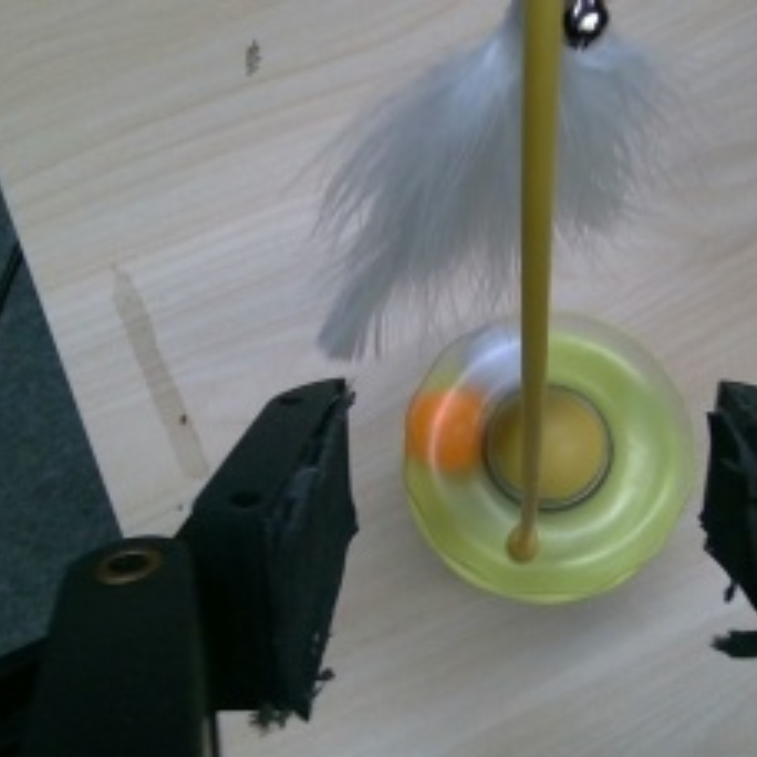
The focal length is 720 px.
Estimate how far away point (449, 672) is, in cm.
25.3
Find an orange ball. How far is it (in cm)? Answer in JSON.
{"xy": [446, 416], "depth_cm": 21.3}
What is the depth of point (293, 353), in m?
0.275
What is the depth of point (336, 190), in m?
0.287
